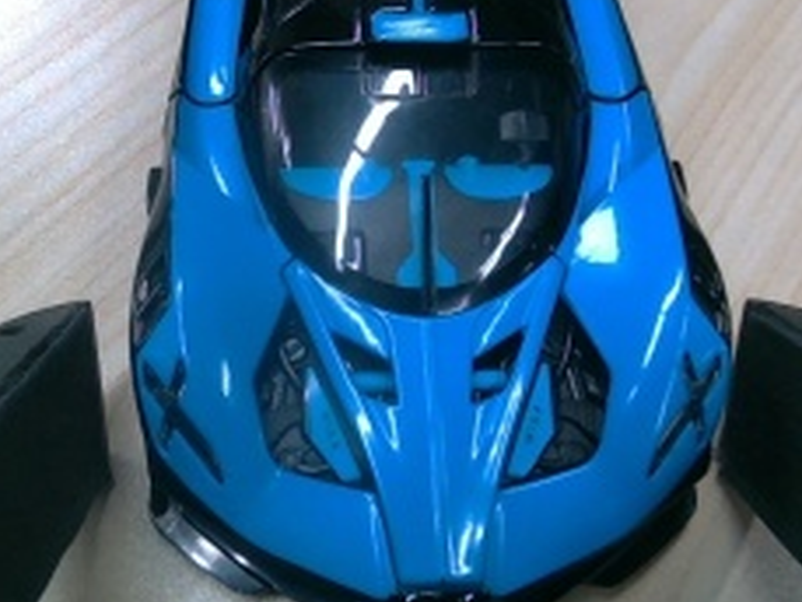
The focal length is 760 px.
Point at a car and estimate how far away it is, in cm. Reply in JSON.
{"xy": [429, 323], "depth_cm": 7.8}
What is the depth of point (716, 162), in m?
0.126
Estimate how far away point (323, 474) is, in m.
0.075
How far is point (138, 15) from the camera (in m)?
0.141
